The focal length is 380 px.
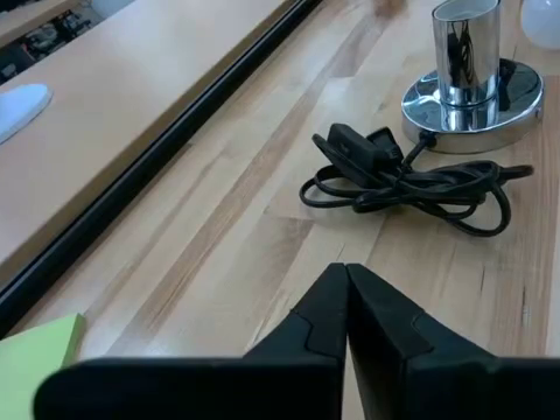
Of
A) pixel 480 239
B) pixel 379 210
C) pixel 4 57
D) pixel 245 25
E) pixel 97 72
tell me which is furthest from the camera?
pixel 4 57

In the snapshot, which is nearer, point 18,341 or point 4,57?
point 18,341

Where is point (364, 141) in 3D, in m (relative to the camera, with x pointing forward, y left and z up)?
(0.237, -0.054, 0.043)

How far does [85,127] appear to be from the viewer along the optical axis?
529 millimetres

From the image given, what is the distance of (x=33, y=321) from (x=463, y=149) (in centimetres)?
33.5

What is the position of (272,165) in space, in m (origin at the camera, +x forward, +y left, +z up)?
(0.322, 0.006, 0.038)

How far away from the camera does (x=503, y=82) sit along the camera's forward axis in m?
0.256

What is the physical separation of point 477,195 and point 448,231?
2.7cm

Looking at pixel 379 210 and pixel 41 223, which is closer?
pixel 379 210

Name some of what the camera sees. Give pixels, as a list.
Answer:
- cord (413, 180)

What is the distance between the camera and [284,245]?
0.828 ft

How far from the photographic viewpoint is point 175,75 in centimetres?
55.0

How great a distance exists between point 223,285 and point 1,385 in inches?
6.12

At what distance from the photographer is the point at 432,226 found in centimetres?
21.7

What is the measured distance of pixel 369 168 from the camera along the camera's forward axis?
227mm

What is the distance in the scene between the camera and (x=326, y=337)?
0.205 ft

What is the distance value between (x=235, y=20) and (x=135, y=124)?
293mm

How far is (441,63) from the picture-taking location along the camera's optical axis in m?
0.249
